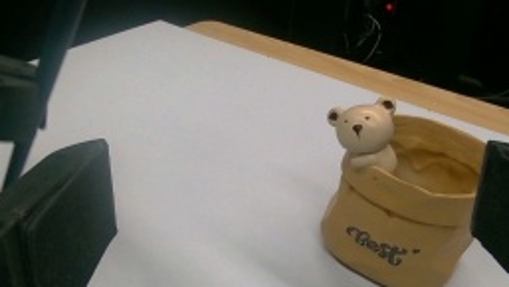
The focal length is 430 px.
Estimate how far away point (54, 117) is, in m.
0.40
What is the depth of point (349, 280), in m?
0.25
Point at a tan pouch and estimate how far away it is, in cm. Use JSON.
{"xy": [397, 232], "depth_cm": 21.6}
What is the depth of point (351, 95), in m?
0.44
